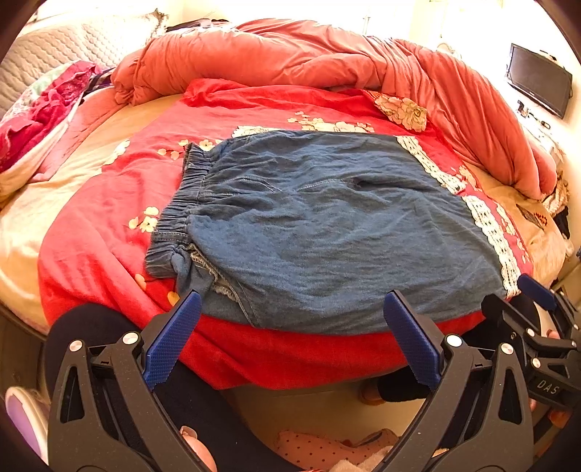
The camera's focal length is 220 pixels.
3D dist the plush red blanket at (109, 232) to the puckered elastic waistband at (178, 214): 10 cm
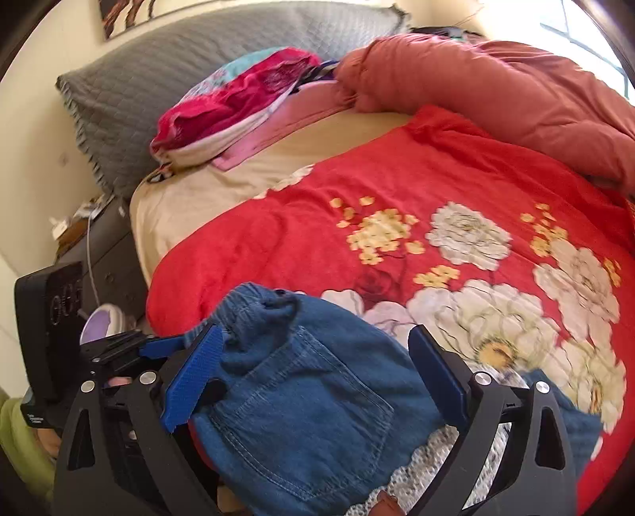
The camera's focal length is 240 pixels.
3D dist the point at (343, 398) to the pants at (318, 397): 2 cm
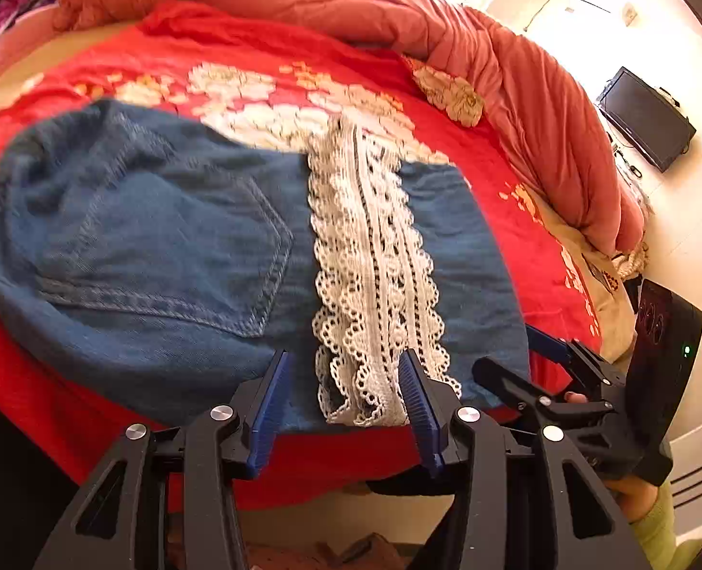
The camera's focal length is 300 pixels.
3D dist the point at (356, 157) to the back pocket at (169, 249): 13 cm
